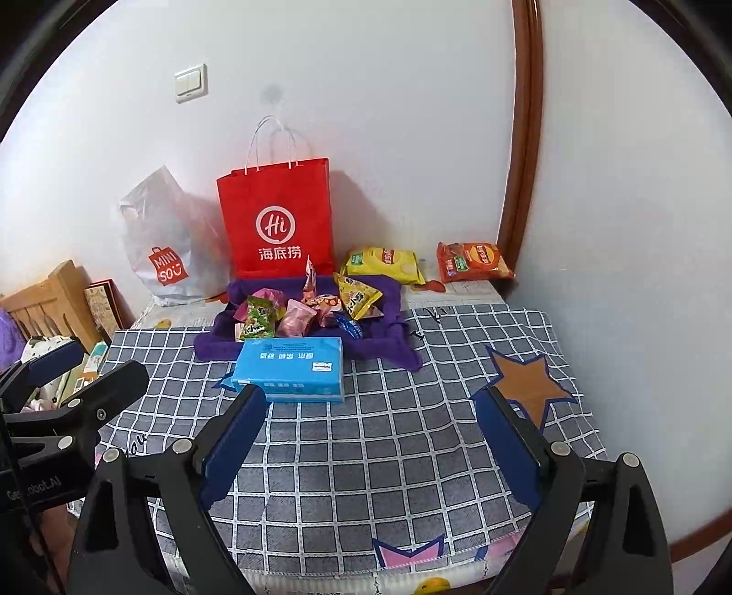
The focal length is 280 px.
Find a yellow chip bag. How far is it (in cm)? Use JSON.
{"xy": [397, 265], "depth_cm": 63.9}
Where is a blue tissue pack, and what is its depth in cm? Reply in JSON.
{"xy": [298, 368], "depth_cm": 36.5}
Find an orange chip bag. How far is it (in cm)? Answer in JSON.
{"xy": [481, 261], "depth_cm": 65.8}
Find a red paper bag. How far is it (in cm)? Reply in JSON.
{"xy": [275, 209], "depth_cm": 51.5}
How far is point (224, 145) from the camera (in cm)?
50.3
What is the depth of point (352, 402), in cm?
38.9
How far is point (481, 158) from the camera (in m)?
0.588
